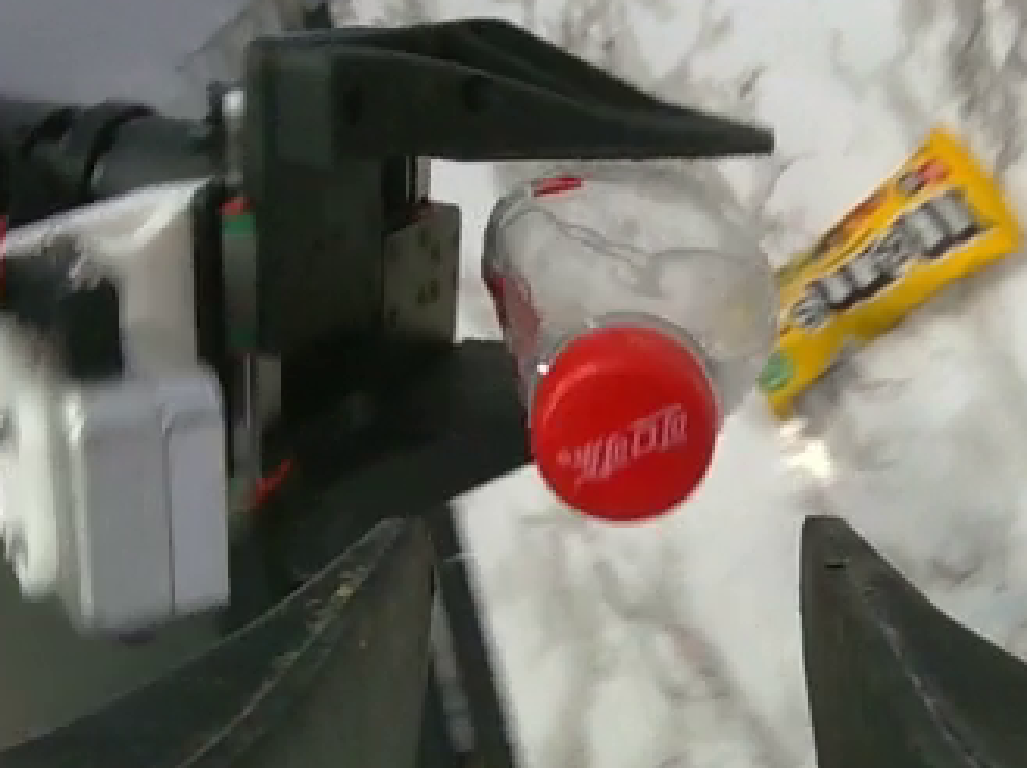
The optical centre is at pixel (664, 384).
What translation vector, in cm, points from the camera to the bottle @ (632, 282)? Axes: x right, y down, z forward. (-0.6, -1.9, 23.2)
Locate the yellow candy packet in 3D relative to the camera. Output x, y, z in cm, where the axes are x right, y down, z forward. (10.4, -6.1, 46.5)
